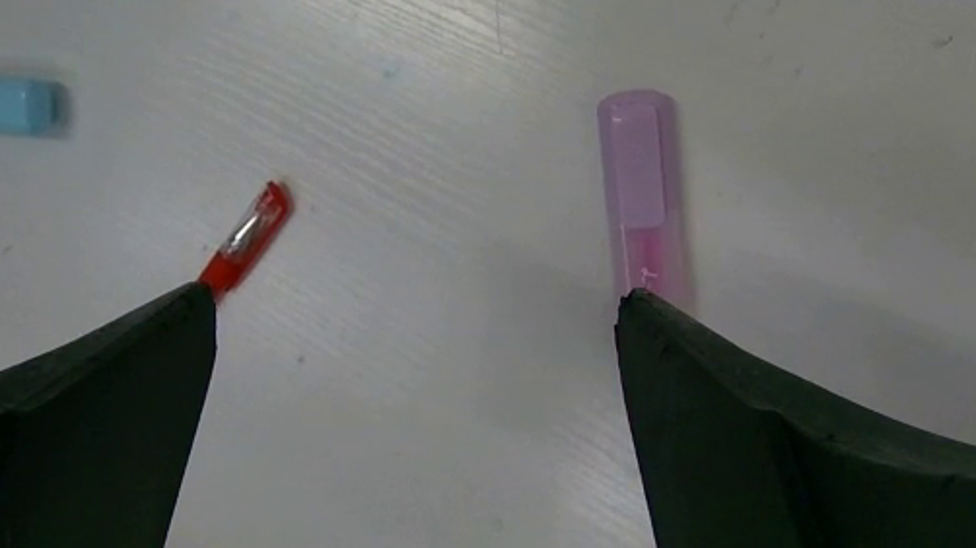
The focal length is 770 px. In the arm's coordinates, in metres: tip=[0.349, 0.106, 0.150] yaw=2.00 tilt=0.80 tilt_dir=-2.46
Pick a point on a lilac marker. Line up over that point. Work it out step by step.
Lilac marker: pixel (640, 146)
Going straight down, the gripper lands at: (519, 220)
Error right in the image ≈ 0.042 m
Error up in the image ≈ 0.028 m
Image right, in the arm's axes = (cos(yaw), sin(yaw)) = (cos(2.00), sin(2.00)) = (-0.416, 0.909)
Image up, in the arm's axes = (-sin(yaw), cos(yaw)) = (-0.909, -0.416)
Move = error right · image right + error up · image up = 0.042 · (-0.416, 0.909) + 0.028 · (-0.909, -0.416) = (-0.043, 0.027) m
Goal = tip + move = (0.349, 0.106) + (-0.043, 0.027) = (0.306, 0.133) m
Length of the move = √((-0.043)² + 0.027²) = 0.051 m
Lined up to begin with (within 0.02 m)? 0.051 ≥ 0.02, so no
